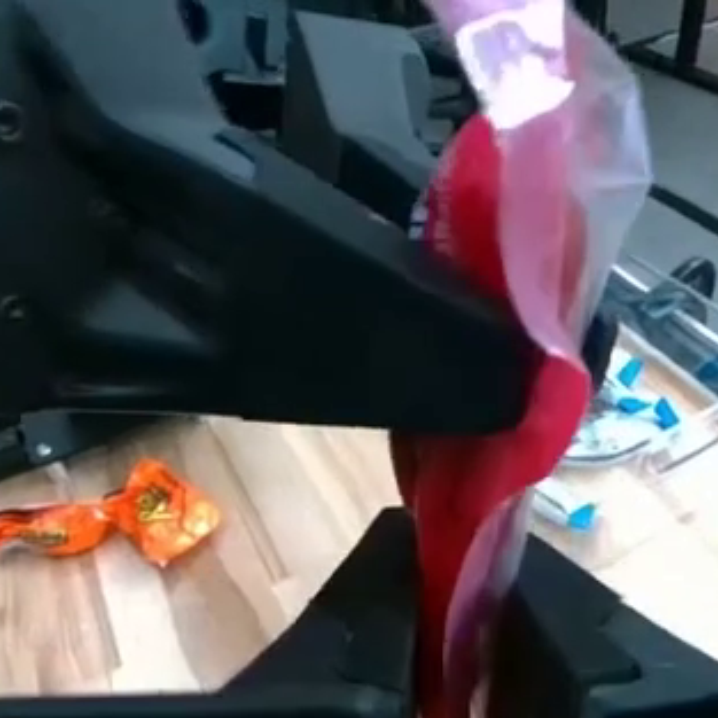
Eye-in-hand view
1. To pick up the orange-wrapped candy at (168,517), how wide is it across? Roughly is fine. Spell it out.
four centimetres
